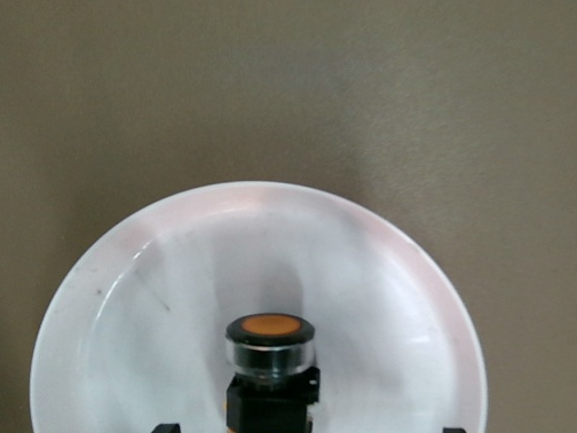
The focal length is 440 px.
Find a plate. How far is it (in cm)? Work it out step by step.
Pixel: (129, 357)
Edge pixels: (32, 365), (483, 365)
Apparent size = 483 - 32 = 451 px
Real size ≈ 18.2 cm
Distance = focal length * real size / apparent size = 440 * 18.2 / 451 = 17.8 cm
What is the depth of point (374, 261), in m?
0.180
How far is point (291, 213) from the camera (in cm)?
17.3
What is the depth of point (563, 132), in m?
0.184
